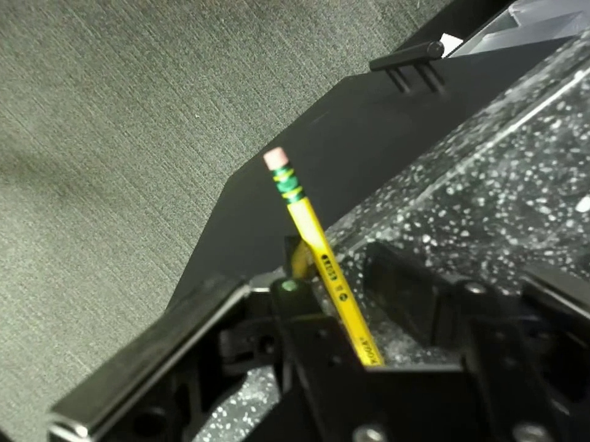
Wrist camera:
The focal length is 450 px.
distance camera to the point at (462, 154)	16.3 centimetres.
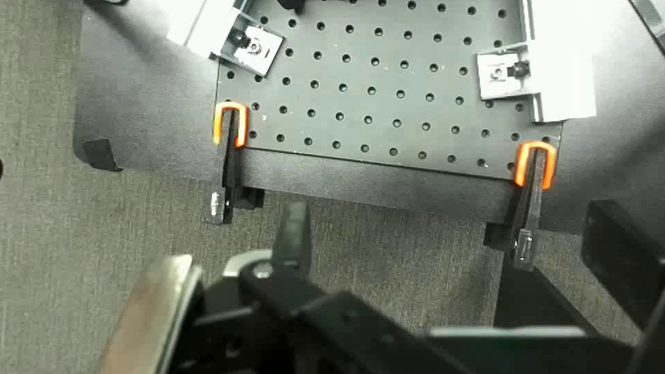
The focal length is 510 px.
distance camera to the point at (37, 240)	135.0 centimetres.
